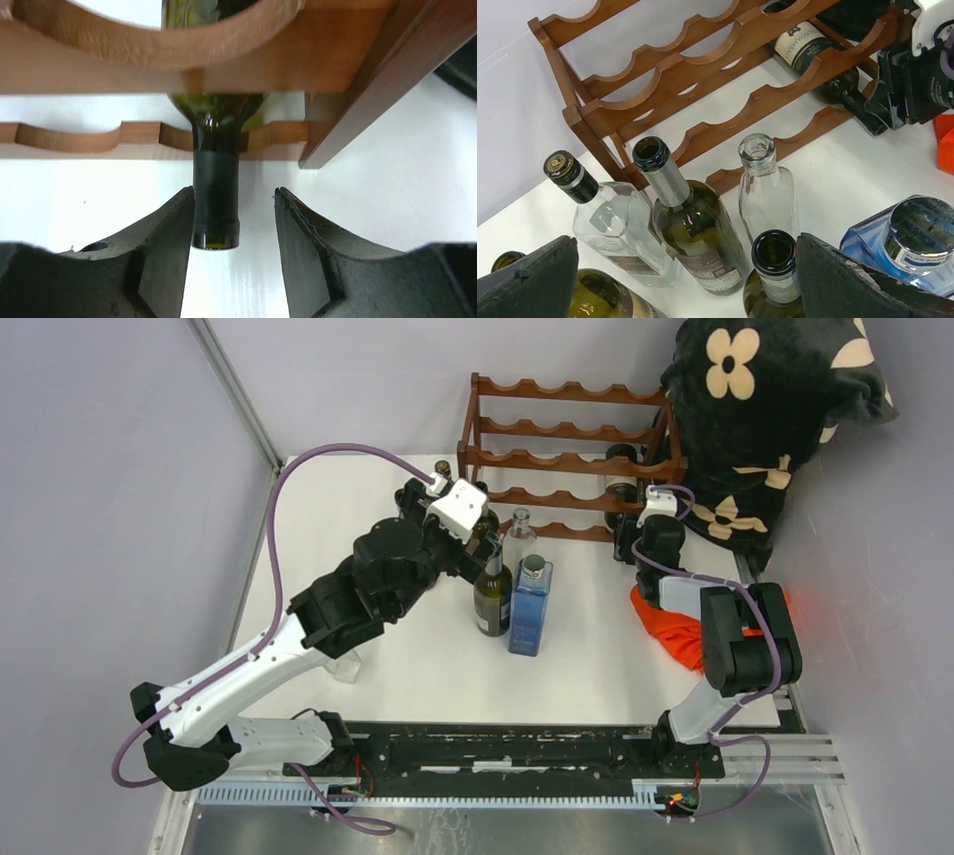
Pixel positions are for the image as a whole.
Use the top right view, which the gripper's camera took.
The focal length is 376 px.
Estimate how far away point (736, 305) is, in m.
0.502
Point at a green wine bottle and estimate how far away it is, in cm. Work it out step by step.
Pixel: (689, 221)
Edges: (656, 238), (715, 195)
Apparent span = √((715 - 656)² + (238 - 195)²) = 73 px
Real span ≈ 7.2 cm
Distance = focal length · real span / apparent span = 376 · 7.2 / 73 = 37.1 cm
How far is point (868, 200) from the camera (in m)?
0.521
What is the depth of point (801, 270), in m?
0.138
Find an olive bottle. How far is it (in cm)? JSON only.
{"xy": [611, 312], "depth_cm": 35.4}
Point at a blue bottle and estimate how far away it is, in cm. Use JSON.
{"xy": [924, 242], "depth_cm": 18.3}
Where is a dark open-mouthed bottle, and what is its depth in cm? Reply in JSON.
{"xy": [776, 290], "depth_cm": 24.9}
